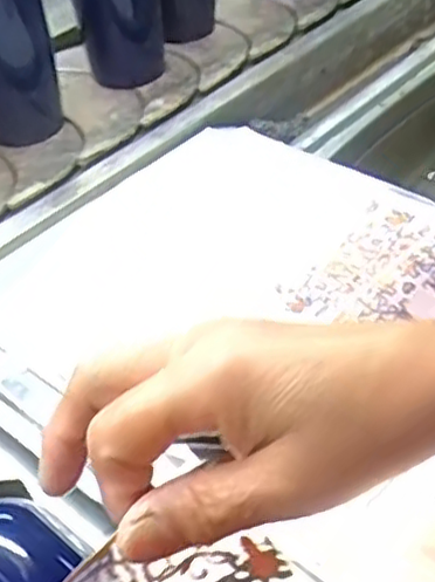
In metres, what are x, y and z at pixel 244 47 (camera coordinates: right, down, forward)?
(0.030, -0.248, 0.830)

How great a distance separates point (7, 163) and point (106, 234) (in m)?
0.150

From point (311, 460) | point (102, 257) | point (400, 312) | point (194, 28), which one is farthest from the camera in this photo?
point (194, 28)

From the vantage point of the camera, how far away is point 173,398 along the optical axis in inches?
8.57

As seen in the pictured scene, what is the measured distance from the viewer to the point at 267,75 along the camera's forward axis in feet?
2.451

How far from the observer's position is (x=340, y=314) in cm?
51.7

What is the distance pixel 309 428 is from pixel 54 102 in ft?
1.932

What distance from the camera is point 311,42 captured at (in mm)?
806

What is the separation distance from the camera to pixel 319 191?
0.650m

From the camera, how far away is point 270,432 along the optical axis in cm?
21.4

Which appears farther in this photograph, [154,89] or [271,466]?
[154,89]

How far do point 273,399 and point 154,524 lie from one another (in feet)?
0.173

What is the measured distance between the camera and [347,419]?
0.692ft

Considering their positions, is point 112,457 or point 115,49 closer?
point 112,457

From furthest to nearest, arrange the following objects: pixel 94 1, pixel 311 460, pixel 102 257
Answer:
pixel 94 1
pixel 102 257
pixel 311 460

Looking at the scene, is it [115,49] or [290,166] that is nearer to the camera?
[290,166]

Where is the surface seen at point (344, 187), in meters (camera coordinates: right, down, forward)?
(0.105, -0.083, 0.642)

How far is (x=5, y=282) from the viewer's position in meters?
0.589

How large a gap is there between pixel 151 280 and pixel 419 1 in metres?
0.580

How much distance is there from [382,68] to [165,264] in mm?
456

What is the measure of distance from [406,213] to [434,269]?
0.223ft

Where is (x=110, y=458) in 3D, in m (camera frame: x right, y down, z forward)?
(-0.032, 0.049, 0.222)

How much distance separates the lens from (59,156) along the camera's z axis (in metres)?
0.705
